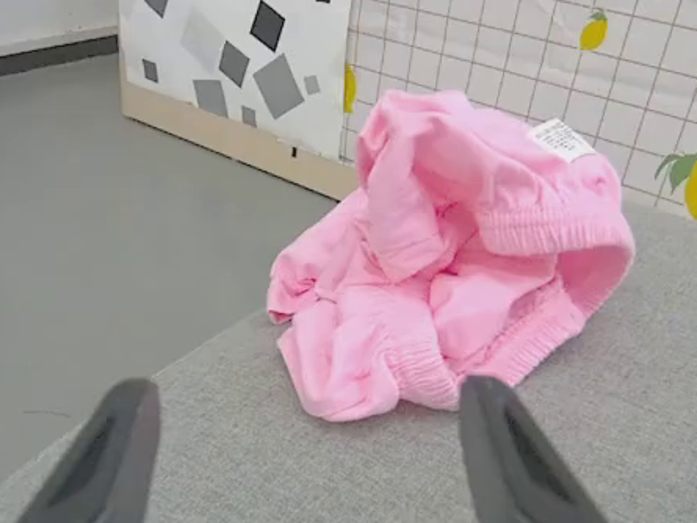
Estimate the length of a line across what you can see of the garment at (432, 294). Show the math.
Real size ≈ 13.0 cm
Edge pixels: (352, 419), (532, 138)
Size in pixels = √((532 − 352)² + (419 − 138)²) = 334 px
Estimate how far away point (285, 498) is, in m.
0.285
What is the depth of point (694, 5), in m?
0.868
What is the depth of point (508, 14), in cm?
100.5
